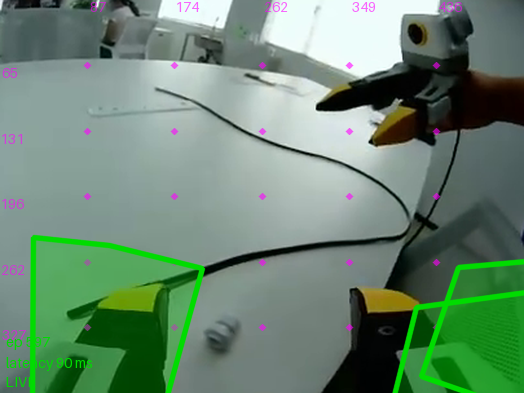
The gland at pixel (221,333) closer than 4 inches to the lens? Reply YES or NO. NO
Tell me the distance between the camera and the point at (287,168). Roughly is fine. 21 inches
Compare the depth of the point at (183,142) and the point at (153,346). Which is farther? the point at (183,142)
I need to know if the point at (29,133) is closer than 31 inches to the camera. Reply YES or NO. YES
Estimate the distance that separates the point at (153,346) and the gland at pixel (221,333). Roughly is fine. 7 inches
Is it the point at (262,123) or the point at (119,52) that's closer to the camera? the point at (262,123)
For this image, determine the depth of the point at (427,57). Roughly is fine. 9 inches
